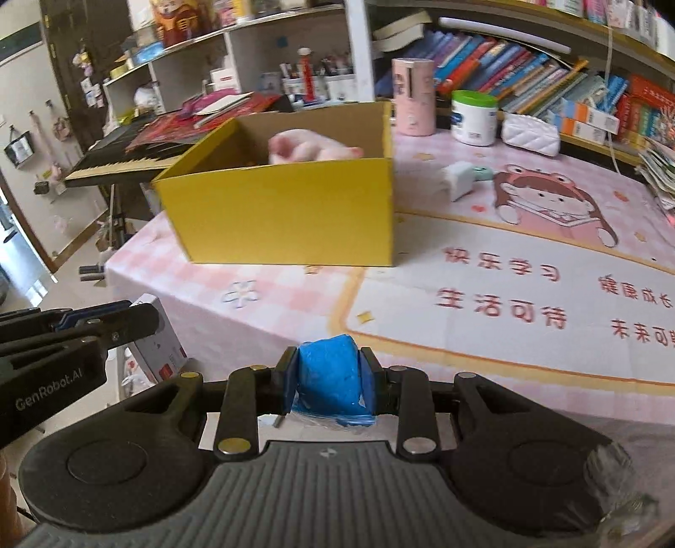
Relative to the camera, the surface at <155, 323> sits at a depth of 0.176 m.
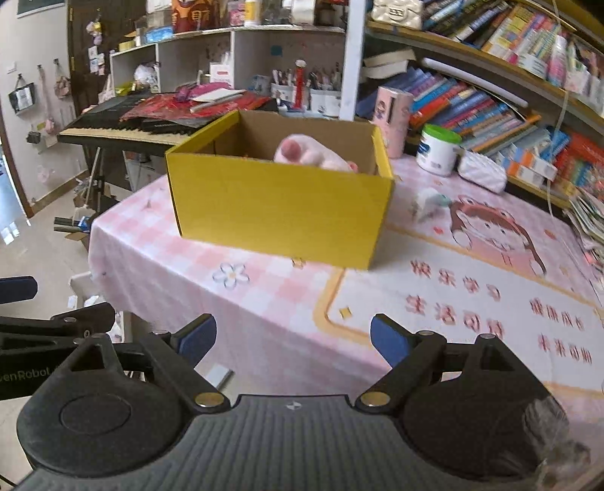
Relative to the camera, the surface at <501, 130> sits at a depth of 0.548 m.
